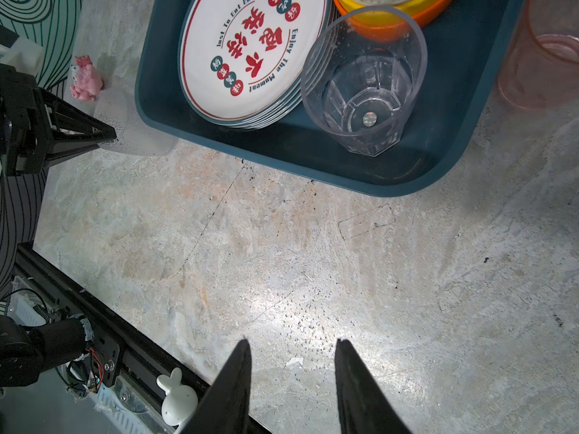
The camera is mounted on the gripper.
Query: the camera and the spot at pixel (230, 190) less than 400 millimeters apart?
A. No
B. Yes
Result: B.
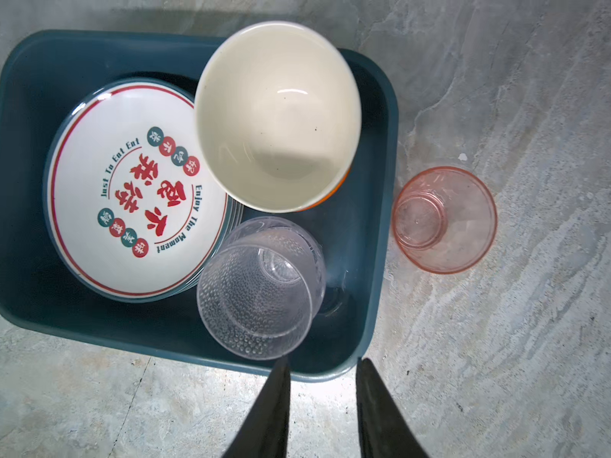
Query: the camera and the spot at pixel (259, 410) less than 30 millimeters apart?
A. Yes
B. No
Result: B.
